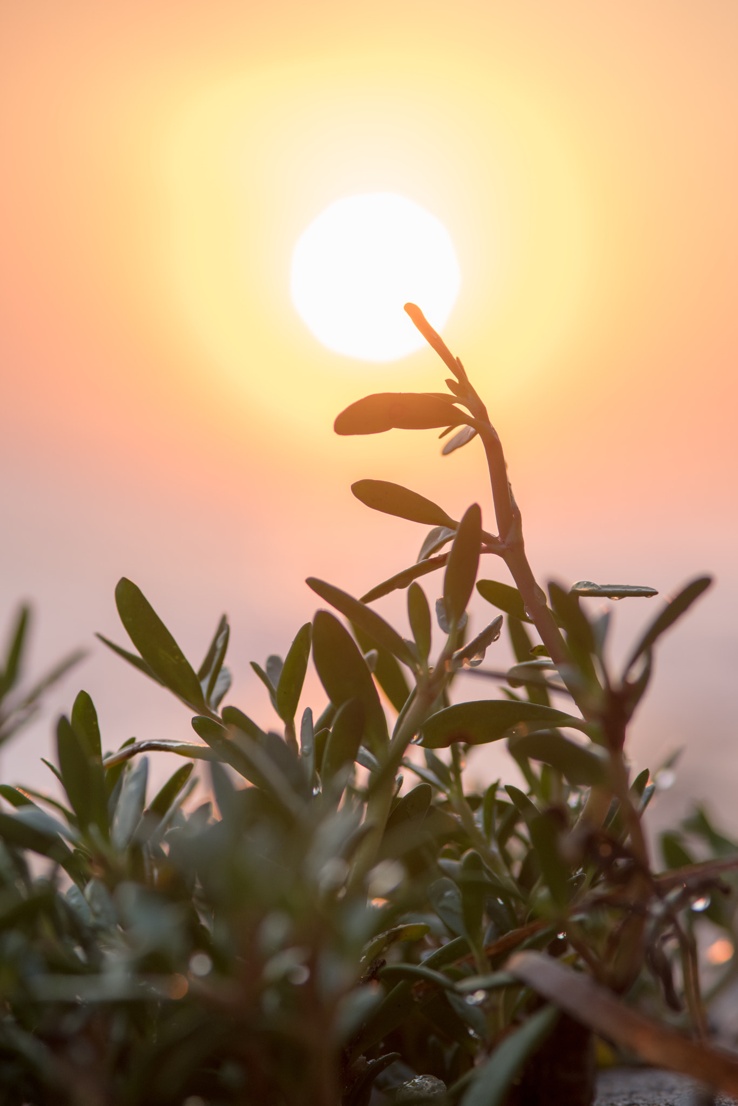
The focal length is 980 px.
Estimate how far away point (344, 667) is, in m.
0.188
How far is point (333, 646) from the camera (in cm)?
18.7
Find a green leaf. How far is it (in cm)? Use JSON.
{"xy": [488, 721], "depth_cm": 18.5}
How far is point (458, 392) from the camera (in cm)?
20.2
